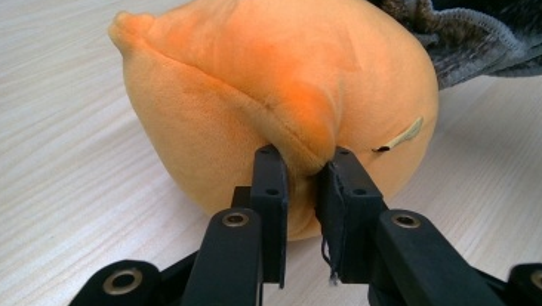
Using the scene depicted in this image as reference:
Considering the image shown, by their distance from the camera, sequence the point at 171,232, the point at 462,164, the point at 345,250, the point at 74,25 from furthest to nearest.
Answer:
the point at 74,25 > the point at 462,164 > the point at 171,232 > the point at 345,250

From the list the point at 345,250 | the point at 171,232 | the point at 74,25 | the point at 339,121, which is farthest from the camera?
the point at 74,25

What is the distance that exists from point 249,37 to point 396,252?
71 mm

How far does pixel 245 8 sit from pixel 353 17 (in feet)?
0.12

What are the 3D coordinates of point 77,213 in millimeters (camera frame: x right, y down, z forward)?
(-105, 33, 173)

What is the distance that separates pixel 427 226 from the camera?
0.07 meters

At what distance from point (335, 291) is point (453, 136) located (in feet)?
0.47

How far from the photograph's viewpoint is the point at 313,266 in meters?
0.16

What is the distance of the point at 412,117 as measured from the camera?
0.382 feet

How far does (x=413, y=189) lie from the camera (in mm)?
196

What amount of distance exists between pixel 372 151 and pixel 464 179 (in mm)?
126

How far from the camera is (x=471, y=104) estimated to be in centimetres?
24.6

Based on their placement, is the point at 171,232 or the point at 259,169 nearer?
the point at 259,169

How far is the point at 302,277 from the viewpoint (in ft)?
0.53

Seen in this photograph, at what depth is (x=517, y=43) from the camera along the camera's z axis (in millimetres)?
158

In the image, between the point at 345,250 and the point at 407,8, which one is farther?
the point at 407,8

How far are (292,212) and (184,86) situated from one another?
53 millimetres

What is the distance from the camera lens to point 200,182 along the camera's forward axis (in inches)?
4.52

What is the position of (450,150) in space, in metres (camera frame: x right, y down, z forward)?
(0.123, -0.002, 0.217)

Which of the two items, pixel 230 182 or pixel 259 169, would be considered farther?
pixel 230 182

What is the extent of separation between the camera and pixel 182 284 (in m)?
0.07

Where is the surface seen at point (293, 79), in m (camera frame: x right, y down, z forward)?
(0.007, -0.022, 0.094)

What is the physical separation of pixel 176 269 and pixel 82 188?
0.14m
